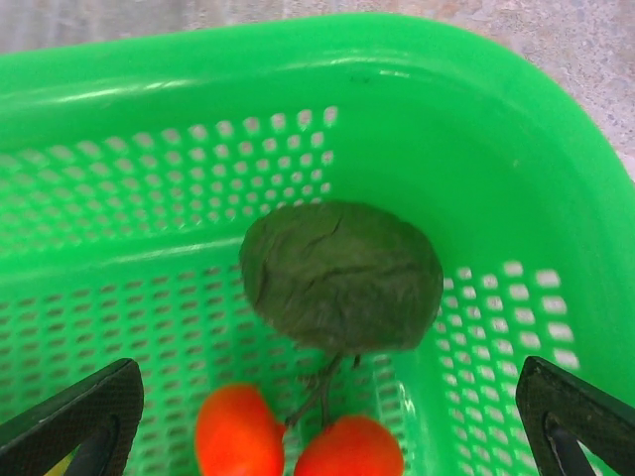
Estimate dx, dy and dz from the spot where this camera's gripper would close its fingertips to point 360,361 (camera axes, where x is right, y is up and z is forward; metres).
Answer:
(0.016, -0.020, 0.078)

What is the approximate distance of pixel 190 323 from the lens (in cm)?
17.3

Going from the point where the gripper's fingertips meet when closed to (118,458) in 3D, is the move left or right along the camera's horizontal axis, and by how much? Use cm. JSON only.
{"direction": "left", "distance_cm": 4.7}

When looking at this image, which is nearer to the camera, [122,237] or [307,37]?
[307,37]

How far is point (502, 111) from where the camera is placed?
3.54 inches

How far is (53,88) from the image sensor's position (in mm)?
89

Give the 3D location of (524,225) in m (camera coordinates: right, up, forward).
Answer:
(0.053, 0.003, 0.101)

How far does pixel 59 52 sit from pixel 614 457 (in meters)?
0.138

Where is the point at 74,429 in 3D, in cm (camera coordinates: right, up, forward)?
(-4.6, -3.5, 7.1)

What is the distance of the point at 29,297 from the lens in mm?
171

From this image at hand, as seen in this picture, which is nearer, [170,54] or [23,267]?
[170,54]

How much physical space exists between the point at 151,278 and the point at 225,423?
0.073 m

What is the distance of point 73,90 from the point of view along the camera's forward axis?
0.292ft

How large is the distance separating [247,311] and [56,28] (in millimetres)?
169

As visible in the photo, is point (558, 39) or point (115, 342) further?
point (558, 39)

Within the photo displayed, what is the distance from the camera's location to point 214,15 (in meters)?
0.194

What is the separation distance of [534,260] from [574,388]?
37 millimetres

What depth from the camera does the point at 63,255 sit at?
0.542 ft

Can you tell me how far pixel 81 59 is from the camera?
89 millimetres

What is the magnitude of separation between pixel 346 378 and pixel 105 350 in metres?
0.108

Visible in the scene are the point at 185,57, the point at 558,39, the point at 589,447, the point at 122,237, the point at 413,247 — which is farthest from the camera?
the point at 558,39

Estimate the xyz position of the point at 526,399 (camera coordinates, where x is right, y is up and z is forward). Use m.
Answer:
(0.049, -0.038, 0.091)

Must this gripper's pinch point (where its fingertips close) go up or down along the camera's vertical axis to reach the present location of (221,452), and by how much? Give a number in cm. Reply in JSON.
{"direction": "down", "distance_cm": 4.0}

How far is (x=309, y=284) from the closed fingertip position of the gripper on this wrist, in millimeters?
36

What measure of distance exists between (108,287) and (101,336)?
22mm

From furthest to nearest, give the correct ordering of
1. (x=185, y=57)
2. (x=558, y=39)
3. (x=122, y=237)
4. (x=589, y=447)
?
(x=558, y=39) > (x=122, y=237) > (x=185, y=57) > (x=589, y=447)

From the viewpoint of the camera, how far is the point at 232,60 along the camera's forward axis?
9.0 cm
